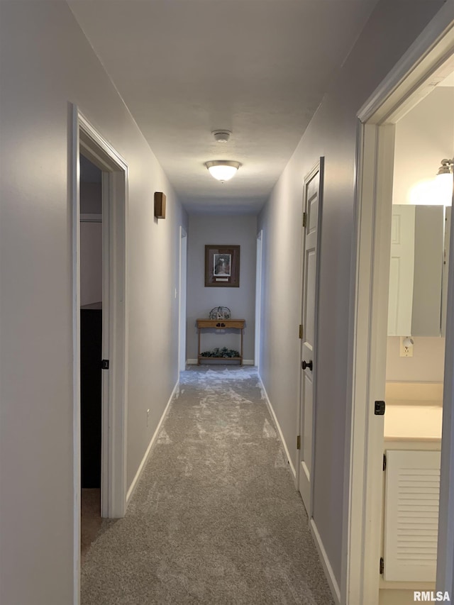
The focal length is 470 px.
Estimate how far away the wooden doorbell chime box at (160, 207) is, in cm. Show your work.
Opposite edges: (159, 191), (159, 219)
True size ≈ 21.5 cm
Apparent size = 219 - 191 = 28 px
Distance from the camera = focal length · true size / apparent size = 470 · 21.5 / 28 = 360.9 cm
